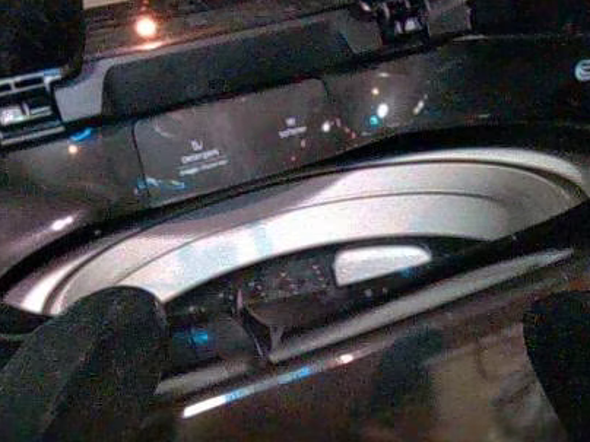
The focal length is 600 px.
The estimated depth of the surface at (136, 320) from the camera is 9.4cm.
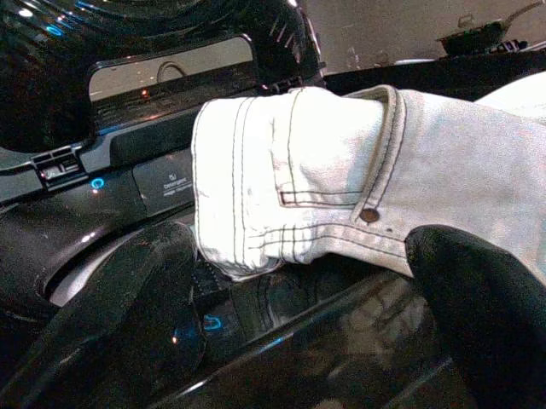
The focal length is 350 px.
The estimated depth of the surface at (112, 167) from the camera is 44.1cm.
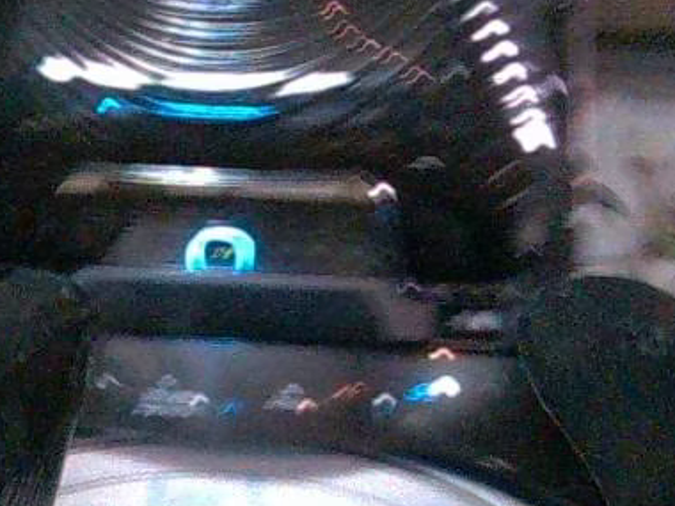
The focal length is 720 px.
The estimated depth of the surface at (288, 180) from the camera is 50.2cm.
